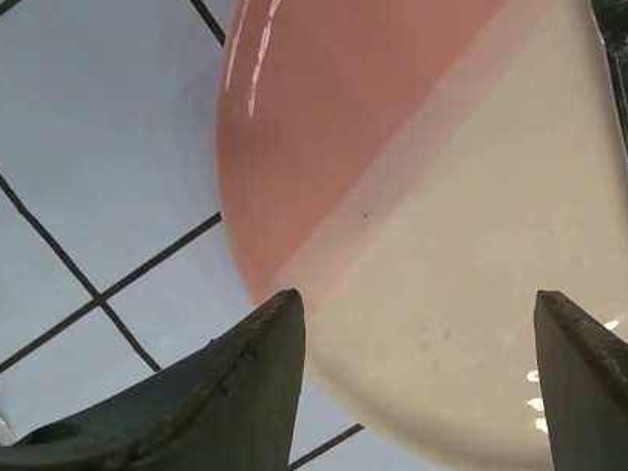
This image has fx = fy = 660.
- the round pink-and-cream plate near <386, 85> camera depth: 183mm
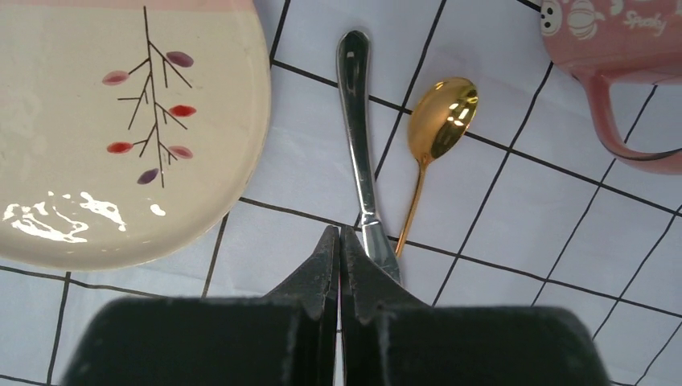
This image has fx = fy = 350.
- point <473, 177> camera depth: 236mm
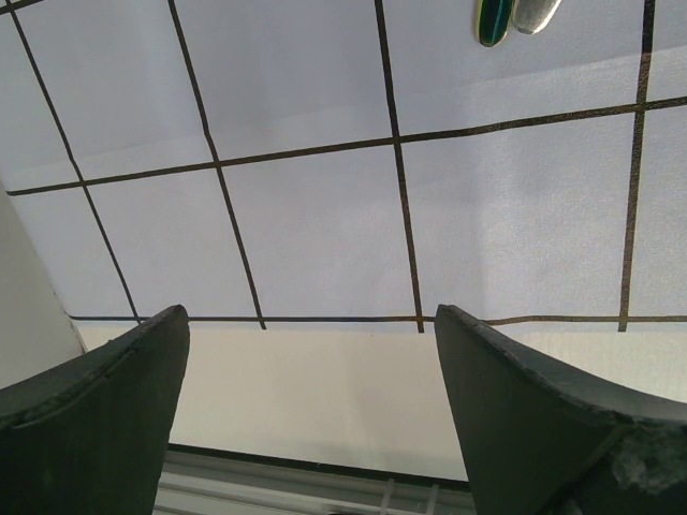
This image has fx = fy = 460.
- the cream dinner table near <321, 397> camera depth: 258mm
